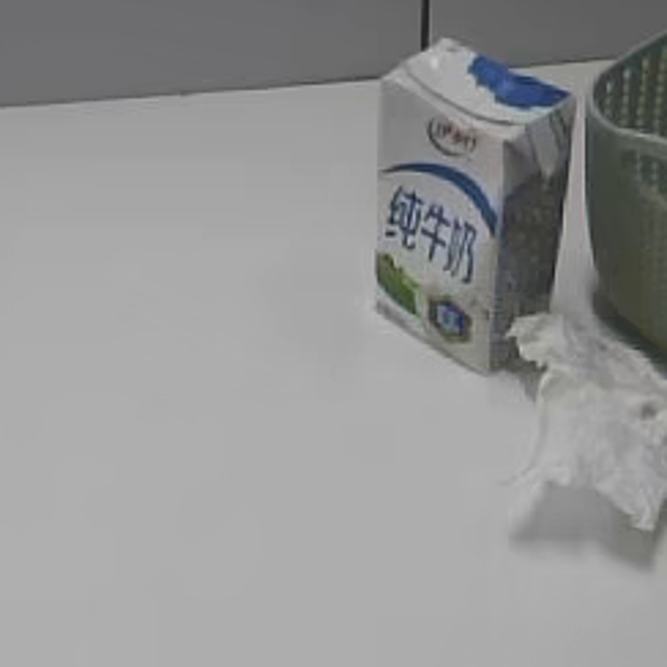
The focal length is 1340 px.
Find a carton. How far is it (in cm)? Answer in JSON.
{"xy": [468, 206], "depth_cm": 49.5}
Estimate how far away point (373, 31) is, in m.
0.681
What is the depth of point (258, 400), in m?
0.532
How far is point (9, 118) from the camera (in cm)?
68.4
